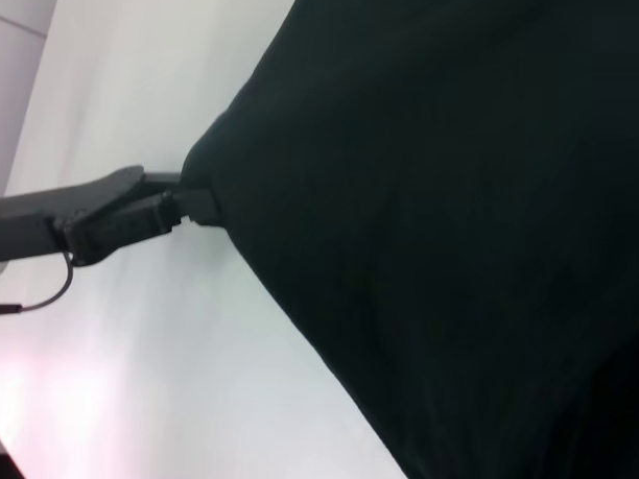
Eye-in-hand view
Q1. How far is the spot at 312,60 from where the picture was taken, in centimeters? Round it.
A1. 33 centimeters

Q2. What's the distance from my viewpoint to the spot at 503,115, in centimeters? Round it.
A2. 25 centimeters

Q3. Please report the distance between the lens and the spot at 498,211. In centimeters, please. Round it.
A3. 24 centimeters

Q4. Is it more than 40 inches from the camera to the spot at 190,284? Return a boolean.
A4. false

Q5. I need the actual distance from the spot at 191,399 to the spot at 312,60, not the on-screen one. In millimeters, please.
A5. 197 millimeters

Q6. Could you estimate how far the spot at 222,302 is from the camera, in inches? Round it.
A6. 14 inches

